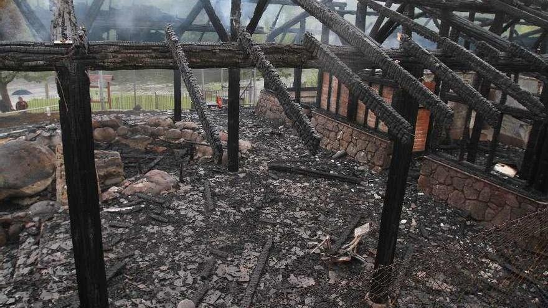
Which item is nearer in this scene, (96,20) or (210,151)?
(210,151)

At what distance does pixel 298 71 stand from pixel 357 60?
10769mm

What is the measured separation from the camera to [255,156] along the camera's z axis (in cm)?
1193

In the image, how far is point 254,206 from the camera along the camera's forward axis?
8.62 meters

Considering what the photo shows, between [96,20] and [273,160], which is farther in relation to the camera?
[96,20]

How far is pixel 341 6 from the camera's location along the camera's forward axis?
1945cm

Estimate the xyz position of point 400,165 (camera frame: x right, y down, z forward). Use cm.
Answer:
(173, 15, 472)

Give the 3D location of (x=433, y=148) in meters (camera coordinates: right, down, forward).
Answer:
(4.26, -0.15, 9.27)

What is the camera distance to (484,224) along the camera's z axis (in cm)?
805

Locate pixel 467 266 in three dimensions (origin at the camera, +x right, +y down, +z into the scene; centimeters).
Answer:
(321, 185, 572)

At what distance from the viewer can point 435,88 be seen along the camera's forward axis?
351 inches

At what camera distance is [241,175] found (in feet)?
34.0

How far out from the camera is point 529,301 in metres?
5.85

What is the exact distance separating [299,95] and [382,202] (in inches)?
336

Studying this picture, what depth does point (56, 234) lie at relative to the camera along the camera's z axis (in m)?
6.98

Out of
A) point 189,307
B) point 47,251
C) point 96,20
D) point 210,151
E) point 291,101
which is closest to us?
point 291,101

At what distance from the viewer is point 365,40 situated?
16.1ft

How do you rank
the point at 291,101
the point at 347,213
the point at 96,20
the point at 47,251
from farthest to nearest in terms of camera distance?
the point at 96,20, the point at 347,213, the point at 47,251, the point at 291,101

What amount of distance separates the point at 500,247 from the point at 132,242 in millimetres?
6935

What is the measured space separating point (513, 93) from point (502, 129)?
871cm

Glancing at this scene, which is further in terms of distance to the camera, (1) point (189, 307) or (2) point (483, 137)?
(2) point (483, 137)

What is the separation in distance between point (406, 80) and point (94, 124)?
37.4ft

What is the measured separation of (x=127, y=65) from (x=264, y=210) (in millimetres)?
5271
